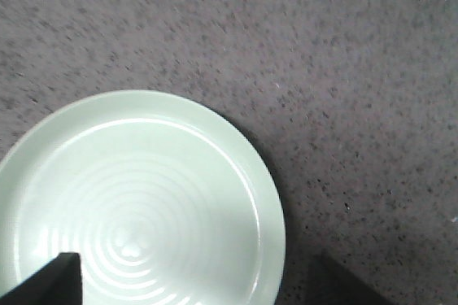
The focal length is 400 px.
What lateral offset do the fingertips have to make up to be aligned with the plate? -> 3.6 cm left.
